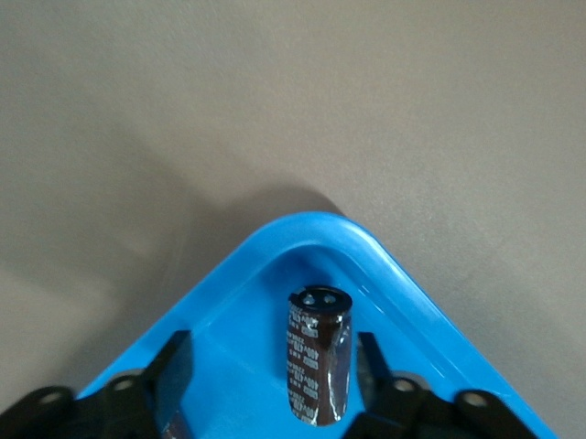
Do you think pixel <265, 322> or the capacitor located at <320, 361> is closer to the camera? The capacitor located at <320, 361>
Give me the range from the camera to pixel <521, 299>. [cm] 19.0 cm
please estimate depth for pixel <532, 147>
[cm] 16.8 cm
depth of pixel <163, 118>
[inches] 6.1 in
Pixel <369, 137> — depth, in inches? 6.4 in
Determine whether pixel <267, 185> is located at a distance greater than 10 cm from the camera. Yep
